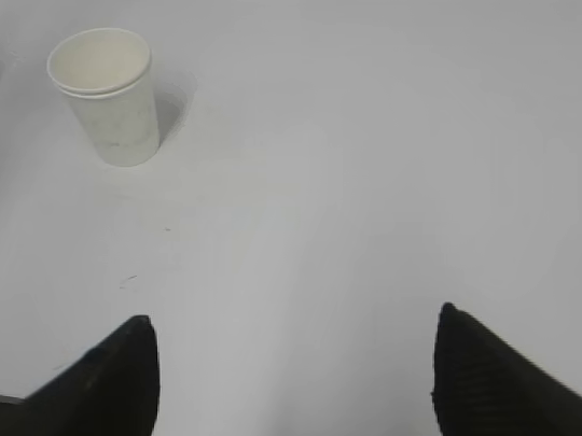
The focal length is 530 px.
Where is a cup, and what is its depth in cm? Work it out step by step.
Position in the image: (108, 96)
Opposite edges: (77, 117), (151, 71)
Size in pixels = sqrt((151 - 77)^2 + (117 - 71)^2) = 87 px
Actual size ≈ 6.4 cm
Depth = focal length * actual size / size in pixels = 530 * 6.4 / 87 = 39.0 cm
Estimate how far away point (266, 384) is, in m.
0.335
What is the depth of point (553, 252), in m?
0.402
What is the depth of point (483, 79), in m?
0.519
